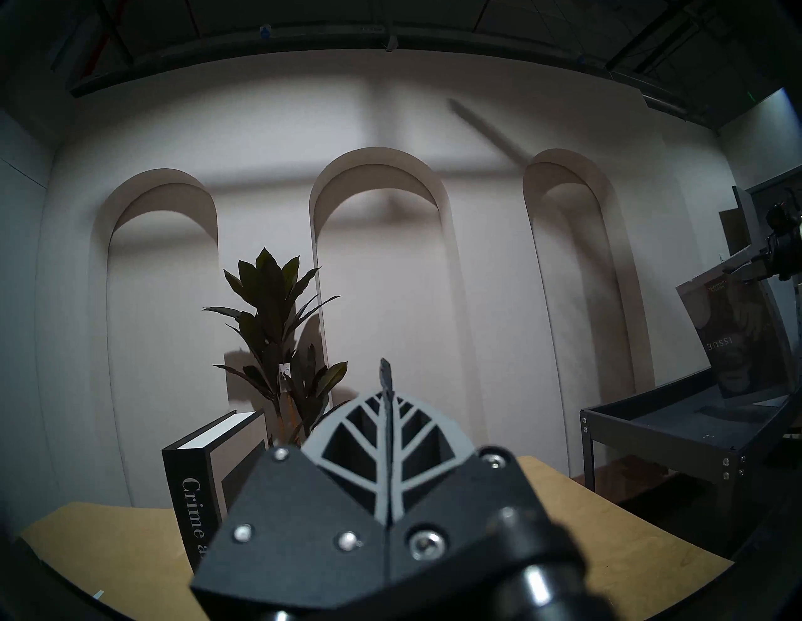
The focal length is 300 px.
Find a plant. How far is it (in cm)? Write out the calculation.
Location: (271, 287)
Opposite edges: (228, 272), (330, 391)
Apparent span = √((330 − 228)² + (391 − 272)²) = 157 px
Actual span ≈ 70.9 cm
Distance = focal length × actual span / apparent span = 300 × 70.9 / 157 = 135.5 cm
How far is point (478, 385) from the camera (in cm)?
164.0
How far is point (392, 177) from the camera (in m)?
1.91
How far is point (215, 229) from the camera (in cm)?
170.3
